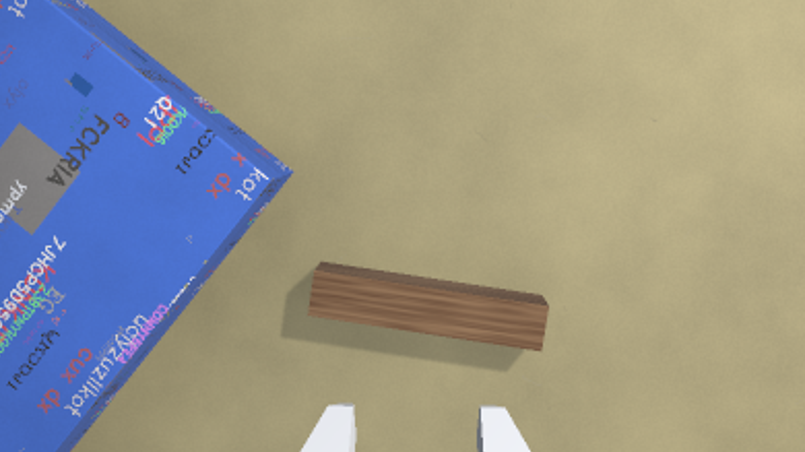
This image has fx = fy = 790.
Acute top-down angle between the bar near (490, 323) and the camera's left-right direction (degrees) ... 8
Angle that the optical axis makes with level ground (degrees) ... 82
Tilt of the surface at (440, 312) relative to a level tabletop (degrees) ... 0
